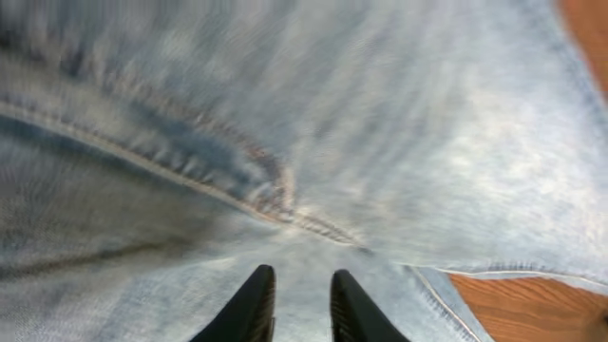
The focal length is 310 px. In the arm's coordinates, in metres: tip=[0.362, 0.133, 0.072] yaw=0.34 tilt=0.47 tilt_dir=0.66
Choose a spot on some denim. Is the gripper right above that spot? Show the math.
Denim: pixel (311, 137)
Spot straight below the gripper: (235, 189)
Error right in the image ≈ 0.045 m
Error up in the image ≈ 0.025 m
Image right, in the arm's axes = (cos(yaw), sin(yaw)) = (cos(0.34), sin(0.34)) = (0.943, 0.333)
Image up, in the arm's axes = (-sin(yaw), cos(yaw)) = (-0.333, 0.943)
Move = error right · image right + error up · image up = 0.045 · (0.943, 0.333) + 0.025 · (-0.333, 0.943) = (0.034, 0.039) m
Goal = tip + move = (0.362, 0.133) + (0.034, 0.039) = (0.396, 0.172) m
Length of the move = √(0.034² + 0.039²) = 0.052 m
Lined up (within 0.02 m)? 0.052 ≥ 0.02, so no
